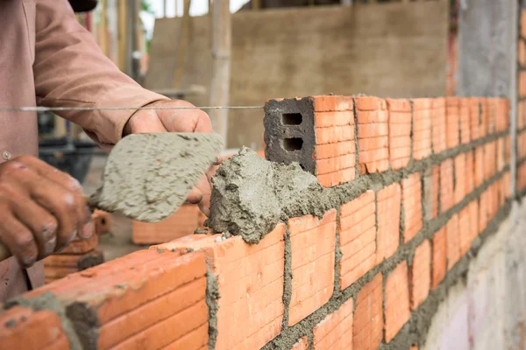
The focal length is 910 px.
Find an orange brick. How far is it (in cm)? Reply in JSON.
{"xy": [311, 263], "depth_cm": 82.4}
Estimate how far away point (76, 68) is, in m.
0.898
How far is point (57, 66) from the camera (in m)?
0.909
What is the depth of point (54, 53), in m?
0.912
